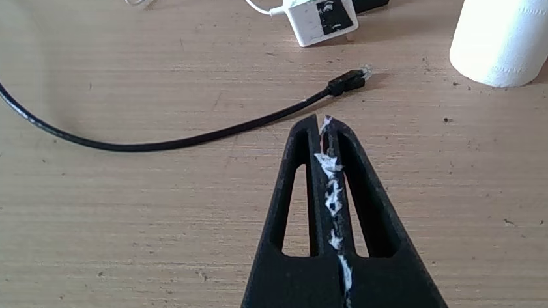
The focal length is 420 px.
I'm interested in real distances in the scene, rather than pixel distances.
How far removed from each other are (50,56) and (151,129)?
0.494ft

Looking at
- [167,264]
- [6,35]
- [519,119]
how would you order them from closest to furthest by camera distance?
[167,264] → [519,119] → [6,35]

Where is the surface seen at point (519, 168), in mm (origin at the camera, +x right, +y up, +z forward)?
(177, -11, 299)

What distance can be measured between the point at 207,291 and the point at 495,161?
0.221m

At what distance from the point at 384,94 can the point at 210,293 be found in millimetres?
212

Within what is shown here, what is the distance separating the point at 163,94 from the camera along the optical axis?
0.364 metres

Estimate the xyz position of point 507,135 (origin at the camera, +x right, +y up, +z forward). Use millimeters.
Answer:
(180, 15, 320)

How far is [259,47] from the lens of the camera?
0.402 m

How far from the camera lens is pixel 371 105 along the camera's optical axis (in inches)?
13.60

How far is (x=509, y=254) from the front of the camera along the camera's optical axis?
25.8 centimetres

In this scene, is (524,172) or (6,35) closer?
(524,172)

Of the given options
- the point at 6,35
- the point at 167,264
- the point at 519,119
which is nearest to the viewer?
the point at 167,264

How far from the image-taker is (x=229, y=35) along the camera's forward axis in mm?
416

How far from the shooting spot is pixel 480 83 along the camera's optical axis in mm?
358

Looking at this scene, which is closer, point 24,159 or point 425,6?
point 24,159

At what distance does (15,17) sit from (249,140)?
313 millimetres

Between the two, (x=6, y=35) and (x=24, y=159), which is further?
(x=6, y=35)

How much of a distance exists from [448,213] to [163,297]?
0.187m

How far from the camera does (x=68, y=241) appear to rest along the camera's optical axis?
27.5cm

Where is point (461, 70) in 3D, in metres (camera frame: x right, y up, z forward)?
(0.165, 0.073, 0.366)

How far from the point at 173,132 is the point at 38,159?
0.333ft

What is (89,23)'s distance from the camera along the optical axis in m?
0.437

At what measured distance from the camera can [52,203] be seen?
29.4 cm
